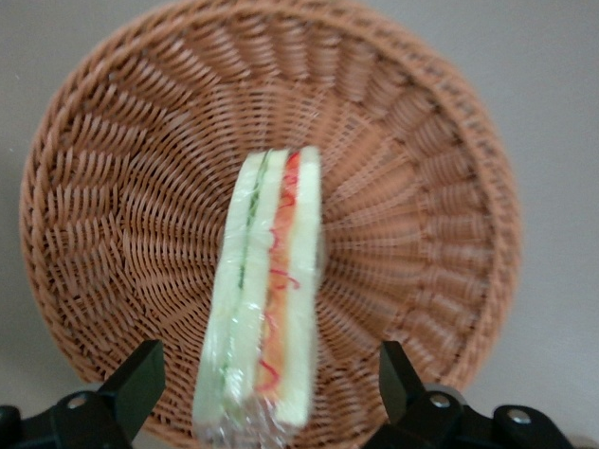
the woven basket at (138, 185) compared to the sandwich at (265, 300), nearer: the sandwich
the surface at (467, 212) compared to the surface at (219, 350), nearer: the surface at (219, 350)
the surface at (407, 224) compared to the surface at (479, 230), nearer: the surface at (479, 230)
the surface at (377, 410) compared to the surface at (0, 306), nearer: the surface at (377, 410)
